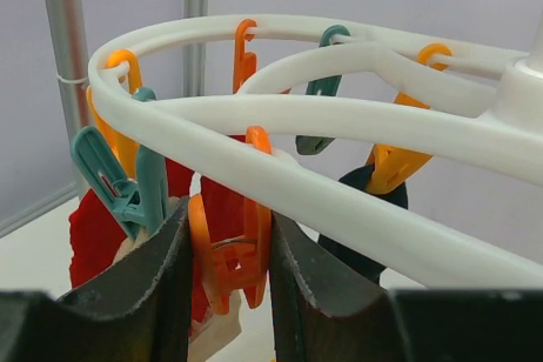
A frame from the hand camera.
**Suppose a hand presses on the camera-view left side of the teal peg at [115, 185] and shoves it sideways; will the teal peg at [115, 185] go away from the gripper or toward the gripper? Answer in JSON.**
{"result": "toward the gripper"}

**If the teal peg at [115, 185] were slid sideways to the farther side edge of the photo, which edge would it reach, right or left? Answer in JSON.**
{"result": "right"}

